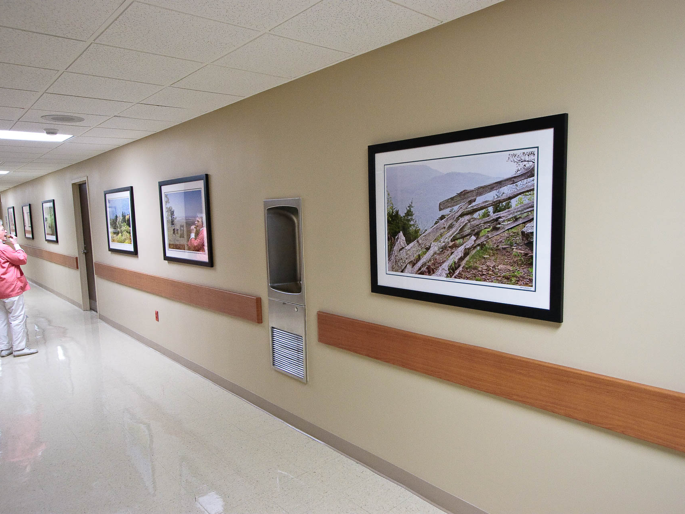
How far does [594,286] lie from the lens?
68.5 inches

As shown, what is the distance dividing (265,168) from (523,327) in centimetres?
234

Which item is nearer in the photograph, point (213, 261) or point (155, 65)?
point (155, 65)

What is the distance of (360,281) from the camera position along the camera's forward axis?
2.77 metres

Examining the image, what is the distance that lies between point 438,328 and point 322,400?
126 centimetres

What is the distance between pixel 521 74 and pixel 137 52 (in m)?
2.03

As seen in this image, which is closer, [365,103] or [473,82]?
[473,82]

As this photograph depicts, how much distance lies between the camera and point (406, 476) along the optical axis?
102 inches

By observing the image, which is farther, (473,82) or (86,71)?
(86,71)

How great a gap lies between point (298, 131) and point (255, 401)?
2359 millimetres

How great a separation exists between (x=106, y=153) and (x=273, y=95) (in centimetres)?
401

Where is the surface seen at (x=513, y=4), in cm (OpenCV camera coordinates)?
(75, -111, 187)

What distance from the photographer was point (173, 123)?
4382 mm

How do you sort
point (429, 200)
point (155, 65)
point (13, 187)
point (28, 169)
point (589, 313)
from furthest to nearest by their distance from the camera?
point (13, 187), point (28, 169), point (155, 65), point (429, 200), point (589, 313)

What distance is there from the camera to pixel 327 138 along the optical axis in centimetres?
290

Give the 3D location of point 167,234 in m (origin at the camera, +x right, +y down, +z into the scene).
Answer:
(-1.94, -0.25, 4.87)

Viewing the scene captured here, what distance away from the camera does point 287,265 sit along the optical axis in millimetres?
3576

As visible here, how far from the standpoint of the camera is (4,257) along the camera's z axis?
540cm

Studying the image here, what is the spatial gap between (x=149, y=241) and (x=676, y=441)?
17.3 ft

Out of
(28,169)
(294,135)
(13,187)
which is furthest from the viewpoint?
(13,187)

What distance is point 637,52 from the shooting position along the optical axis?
1.56 meters

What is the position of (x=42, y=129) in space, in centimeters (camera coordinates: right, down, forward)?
(-298, -127, 441)

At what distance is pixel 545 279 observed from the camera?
185 cm
